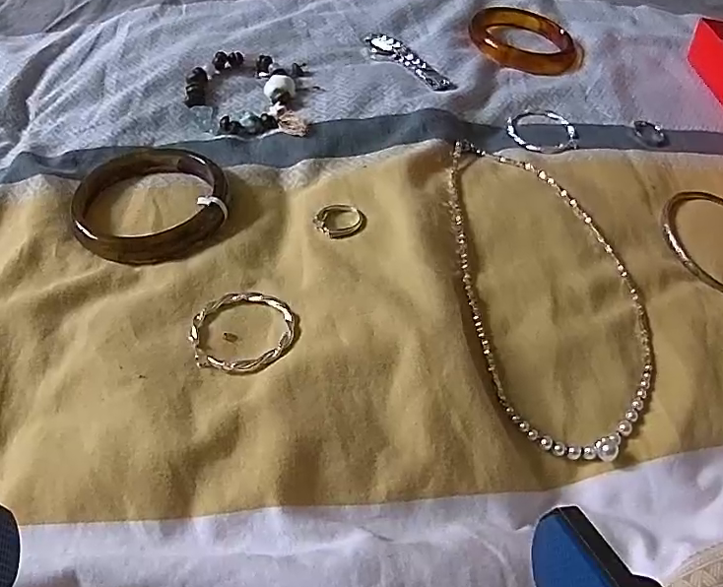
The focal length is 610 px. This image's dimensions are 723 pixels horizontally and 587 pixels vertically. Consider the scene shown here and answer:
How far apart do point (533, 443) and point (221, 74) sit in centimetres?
26.7

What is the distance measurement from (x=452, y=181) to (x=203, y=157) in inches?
4.74

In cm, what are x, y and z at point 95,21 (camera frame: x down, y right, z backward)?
(-21.3, -19.6, -40.0)

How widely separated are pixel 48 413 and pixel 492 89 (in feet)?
0.969

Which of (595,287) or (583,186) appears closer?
(595,287)

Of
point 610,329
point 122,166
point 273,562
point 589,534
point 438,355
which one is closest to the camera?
point 589,534

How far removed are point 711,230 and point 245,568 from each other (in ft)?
0.915

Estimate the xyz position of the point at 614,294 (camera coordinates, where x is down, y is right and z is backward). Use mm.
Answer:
(-1, 111, -250)

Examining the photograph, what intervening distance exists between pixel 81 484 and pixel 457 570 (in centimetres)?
12.5

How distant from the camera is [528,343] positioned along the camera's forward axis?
0.754 ft

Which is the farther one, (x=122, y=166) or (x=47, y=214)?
(x=122, y=166)

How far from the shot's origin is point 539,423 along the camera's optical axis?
21.4 cm

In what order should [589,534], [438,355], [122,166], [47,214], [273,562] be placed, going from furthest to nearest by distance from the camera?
[122,166] → [47,214] → [438,355] → [273,562] → [589,534]

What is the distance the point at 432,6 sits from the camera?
16.22 inches

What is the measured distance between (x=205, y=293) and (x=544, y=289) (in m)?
0.139

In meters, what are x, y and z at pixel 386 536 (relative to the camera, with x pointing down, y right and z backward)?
(0.076, 0.009, -0.182)

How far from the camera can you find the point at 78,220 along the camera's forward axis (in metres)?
0.255

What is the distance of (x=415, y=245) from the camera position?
24.7 centimetres

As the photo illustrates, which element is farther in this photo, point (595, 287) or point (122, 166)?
point (122, 166)

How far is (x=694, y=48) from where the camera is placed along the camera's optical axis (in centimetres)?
37.6

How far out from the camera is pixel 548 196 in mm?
282

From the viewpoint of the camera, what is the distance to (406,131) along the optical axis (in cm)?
30.6

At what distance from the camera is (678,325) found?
0.240 m
